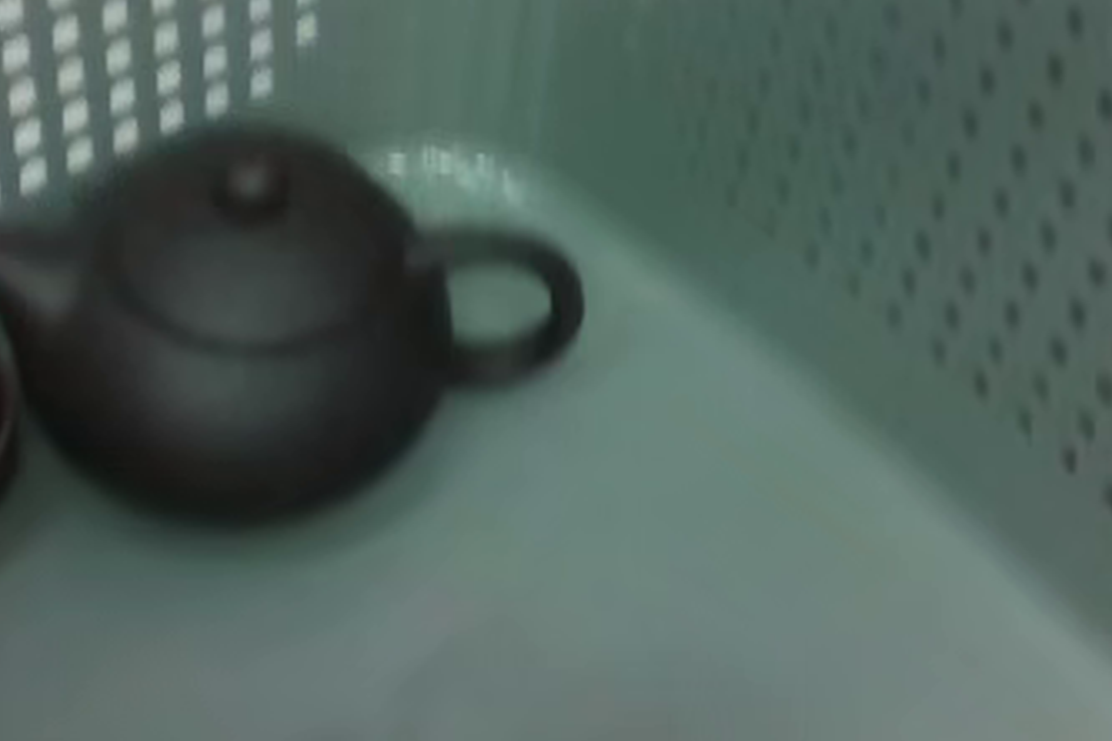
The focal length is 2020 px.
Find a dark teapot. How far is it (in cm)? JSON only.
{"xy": [235, 345], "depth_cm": 35.5}
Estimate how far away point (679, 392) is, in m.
0.420
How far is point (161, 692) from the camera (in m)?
0.366
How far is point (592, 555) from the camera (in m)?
0.393
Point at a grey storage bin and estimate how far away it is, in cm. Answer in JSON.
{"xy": [993, 539], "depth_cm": 39.9}
